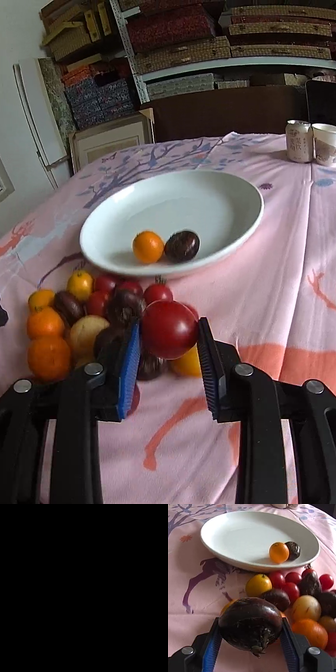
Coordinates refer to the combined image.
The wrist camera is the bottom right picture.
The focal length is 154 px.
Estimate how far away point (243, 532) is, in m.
0.361
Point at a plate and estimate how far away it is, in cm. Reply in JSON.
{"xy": [242, 536], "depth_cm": 34.7}
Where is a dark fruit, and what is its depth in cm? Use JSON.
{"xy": [249, 623], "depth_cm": 10.2}
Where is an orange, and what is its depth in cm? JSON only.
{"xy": [278, 552], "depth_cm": 26.5}
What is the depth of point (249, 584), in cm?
20.8
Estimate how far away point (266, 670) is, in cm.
15.0
